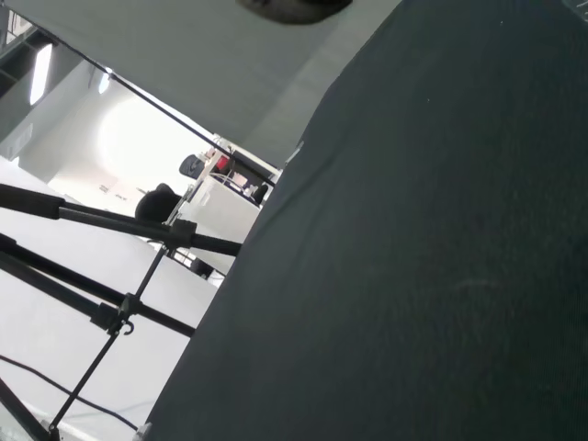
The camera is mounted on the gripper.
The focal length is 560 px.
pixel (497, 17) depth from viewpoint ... 0.35 m.
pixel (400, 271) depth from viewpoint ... 0.26 m.
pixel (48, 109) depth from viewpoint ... 6.87 m.
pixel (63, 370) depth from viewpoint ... 1.89 m.
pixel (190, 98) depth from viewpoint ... 2.30 m.
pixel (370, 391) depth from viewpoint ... 0.22 m.
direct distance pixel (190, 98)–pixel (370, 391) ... 2.20 m.
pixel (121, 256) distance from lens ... 2.16 m.
